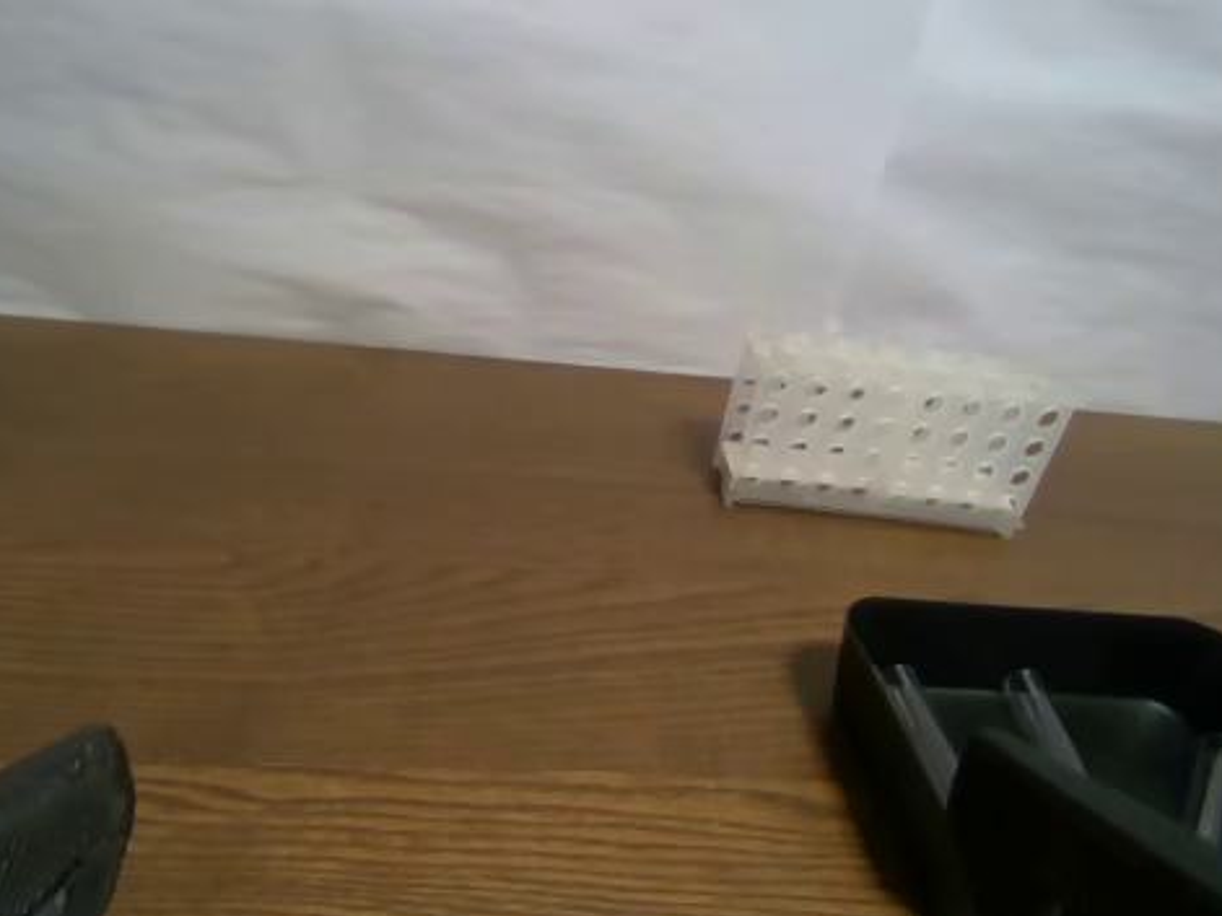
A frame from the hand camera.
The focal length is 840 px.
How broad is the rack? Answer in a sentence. A gripper closing on the rack needs an opening of about 9.9 cm.
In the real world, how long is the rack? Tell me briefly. The length of the rack is about 19.1 cm.
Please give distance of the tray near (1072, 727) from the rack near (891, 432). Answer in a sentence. A straight line from the tray to the rack would be 17.8 cm long.
